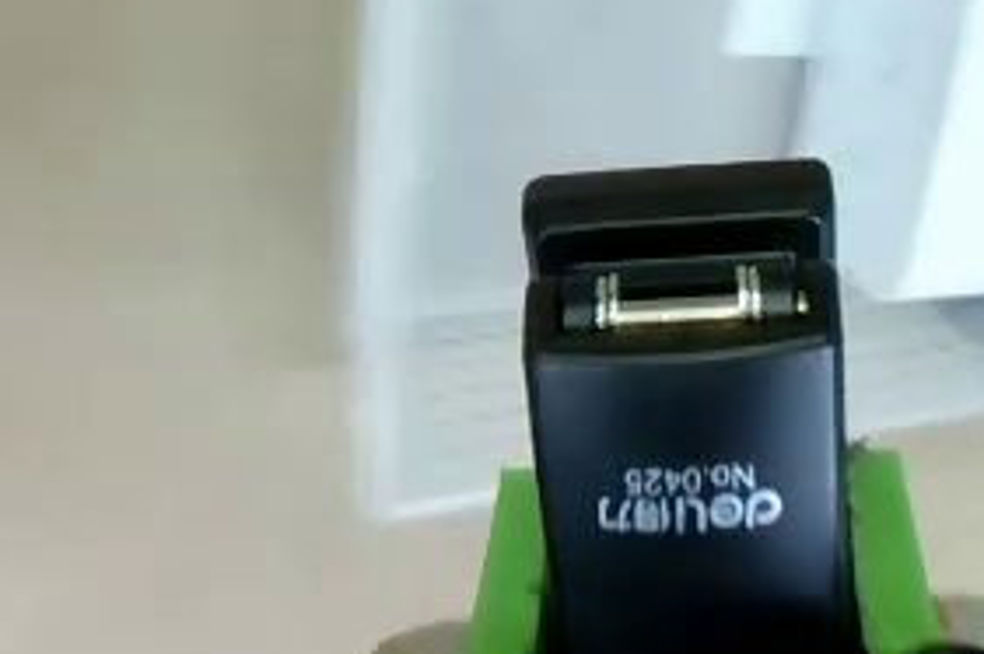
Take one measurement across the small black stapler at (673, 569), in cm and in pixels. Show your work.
Real size ≈ 2.9 cm
Endpoints: (552, 579), (852, 556)
Apparent size = sqrt((852 - 552)^2 + (579 - 556)^2) = 301 px
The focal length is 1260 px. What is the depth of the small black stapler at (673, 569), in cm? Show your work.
Distance = focal length * real size / apparent size = 1260 * 2.9 / 301 = 12.1 cm
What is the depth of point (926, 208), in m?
0.338
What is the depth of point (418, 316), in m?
0.375
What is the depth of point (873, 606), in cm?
11.7
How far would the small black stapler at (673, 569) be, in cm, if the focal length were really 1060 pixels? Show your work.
Distance = focal length * real size / apparent size = 1060 * 2.9 / 301 = 10.2 cm
